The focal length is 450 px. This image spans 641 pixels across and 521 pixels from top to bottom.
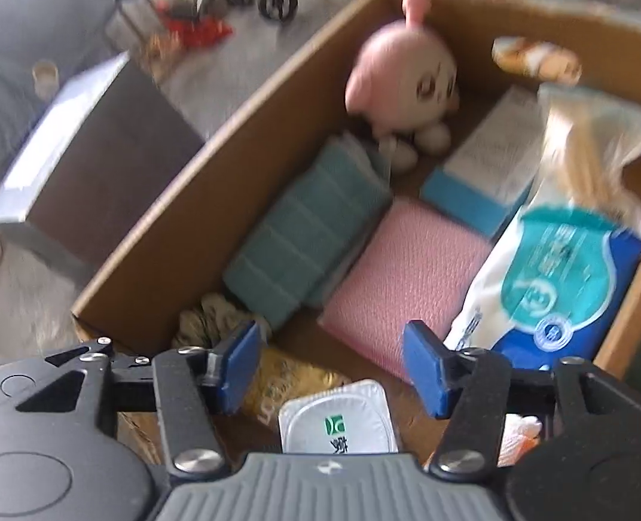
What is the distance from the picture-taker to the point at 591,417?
0.207 ft

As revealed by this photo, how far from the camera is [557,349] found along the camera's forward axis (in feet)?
0.77

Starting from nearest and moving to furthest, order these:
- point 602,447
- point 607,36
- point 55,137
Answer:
point 602,447 → point 607,36 → point 55,137

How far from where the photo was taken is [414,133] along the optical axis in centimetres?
37.8

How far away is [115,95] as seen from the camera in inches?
44.84

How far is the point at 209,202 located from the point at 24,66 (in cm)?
218.4

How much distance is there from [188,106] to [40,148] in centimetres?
69.9

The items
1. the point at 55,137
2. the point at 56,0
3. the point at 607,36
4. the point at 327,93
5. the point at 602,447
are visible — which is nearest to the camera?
the point at 602,447

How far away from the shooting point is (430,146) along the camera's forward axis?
37.4 cm

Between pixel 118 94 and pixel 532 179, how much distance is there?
3.955 feet

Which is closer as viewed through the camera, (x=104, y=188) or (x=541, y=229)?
(x=541, y=229)

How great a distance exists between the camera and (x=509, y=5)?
29.0cm

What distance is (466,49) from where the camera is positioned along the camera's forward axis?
1.159 ft

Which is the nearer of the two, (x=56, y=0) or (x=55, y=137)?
(x=55, y=137)

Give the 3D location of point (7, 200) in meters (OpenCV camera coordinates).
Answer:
(-0.904, -0.156, 1.045)

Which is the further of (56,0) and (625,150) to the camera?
(56,0)

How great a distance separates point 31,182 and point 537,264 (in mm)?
1196

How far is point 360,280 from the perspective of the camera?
13.14 inches

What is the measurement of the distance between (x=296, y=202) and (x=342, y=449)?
0.655ft

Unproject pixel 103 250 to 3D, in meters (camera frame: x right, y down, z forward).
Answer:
(-0.616, -0.021, 1.162)

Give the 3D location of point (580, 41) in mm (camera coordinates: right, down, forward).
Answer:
(199, -164, 267)

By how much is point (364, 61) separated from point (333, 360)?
0.24 m

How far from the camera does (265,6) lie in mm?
1651
